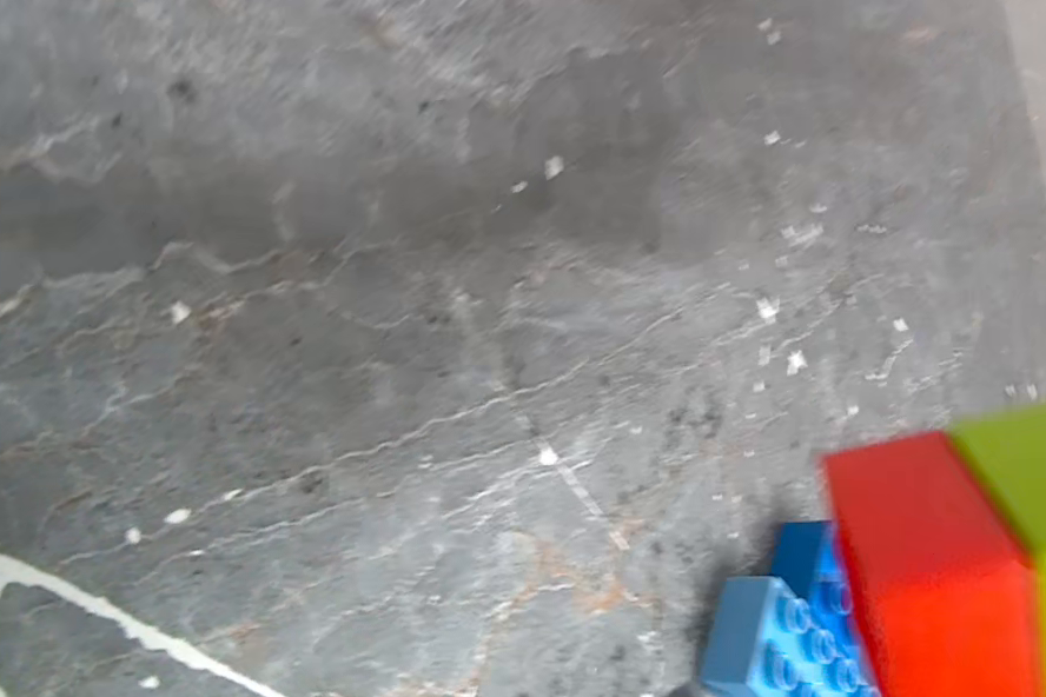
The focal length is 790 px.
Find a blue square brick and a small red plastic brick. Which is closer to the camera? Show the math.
Blue square brick: pixel (773, 666), depth: about 22.3 cm
Small red plastic brick: pixel (938, 564), depth: about 9.7 cm
Comparison: 9.7 < 22.3
Closer to the camera: small red plastic brick
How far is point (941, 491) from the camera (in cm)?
10.9
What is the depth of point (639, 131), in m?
0.266
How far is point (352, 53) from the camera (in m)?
0.188
